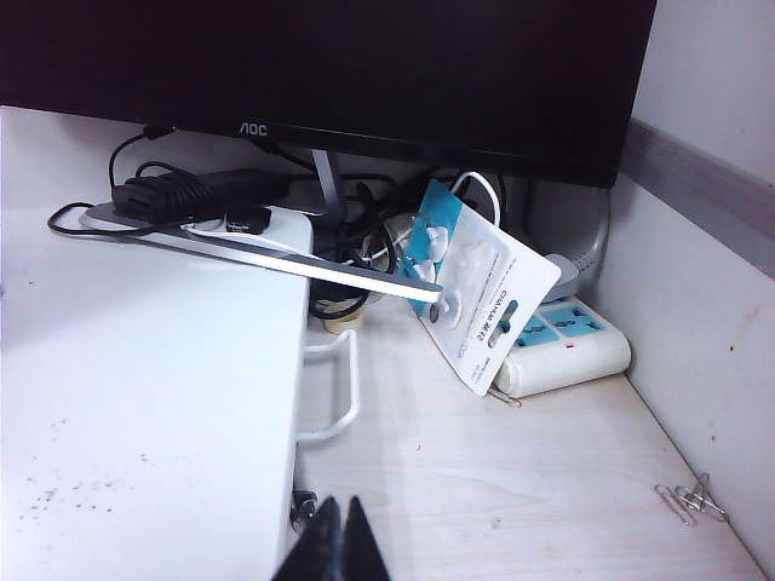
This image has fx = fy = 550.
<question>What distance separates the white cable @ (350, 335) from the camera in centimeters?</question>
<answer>41.1 centimetres.</answer>
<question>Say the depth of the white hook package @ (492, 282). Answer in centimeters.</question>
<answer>38.2 centimetres.</answer>
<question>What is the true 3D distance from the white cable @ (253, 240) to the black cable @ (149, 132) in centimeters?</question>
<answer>17.9 centimetres.</answer>
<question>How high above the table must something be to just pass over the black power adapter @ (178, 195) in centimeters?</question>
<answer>9.8 centimetres.</answer>
